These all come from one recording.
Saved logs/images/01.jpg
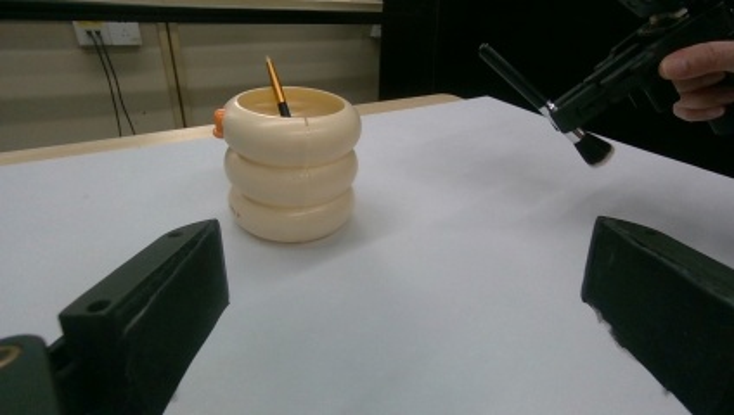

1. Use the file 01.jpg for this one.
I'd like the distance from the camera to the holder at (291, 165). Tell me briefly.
25.2 centimeters from the camera.
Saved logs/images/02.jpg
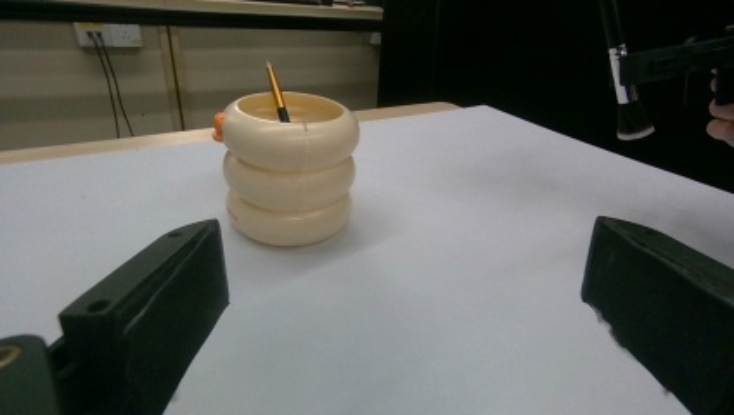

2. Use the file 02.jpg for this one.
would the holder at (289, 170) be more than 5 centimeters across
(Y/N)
Y.
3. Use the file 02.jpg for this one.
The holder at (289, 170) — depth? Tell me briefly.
25.5 centimeters, roughly.
